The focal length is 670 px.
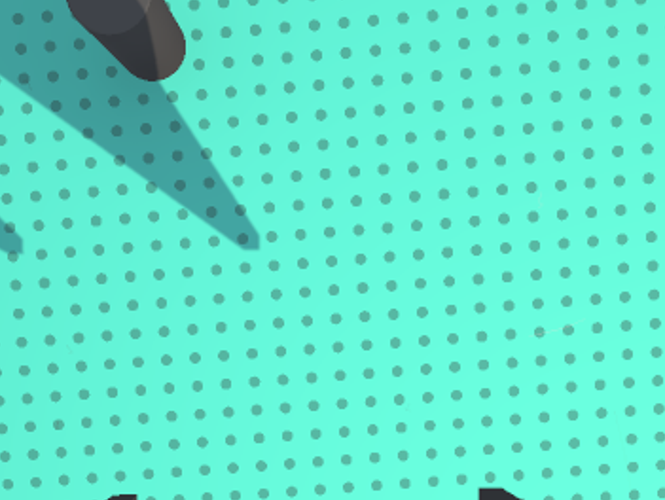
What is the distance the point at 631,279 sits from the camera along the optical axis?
0.203 meters

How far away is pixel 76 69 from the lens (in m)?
0.197

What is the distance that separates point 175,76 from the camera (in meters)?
0.198

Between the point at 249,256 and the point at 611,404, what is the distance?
0.118m

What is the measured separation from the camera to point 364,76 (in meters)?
0.200

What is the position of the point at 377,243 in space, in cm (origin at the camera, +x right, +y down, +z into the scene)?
(1.3, -0.2, 20.0)

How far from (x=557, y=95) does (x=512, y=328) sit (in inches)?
2.75

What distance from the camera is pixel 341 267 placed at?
20.0cm

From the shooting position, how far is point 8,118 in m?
0.196

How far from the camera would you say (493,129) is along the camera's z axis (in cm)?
20.1

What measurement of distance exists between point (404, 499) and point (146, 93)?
5.67 inches

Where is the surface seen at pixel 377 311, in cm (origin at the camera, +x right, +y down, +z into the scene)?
(1.4, 1.9, 20.0)

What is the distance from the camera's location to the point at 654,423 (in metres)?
0.204

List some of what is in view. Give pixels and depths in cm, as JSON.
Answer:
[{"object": "cylinder", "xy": [125, 12], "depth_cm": 15.4}]

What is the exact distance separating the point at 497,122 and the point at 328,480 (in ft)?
0.388
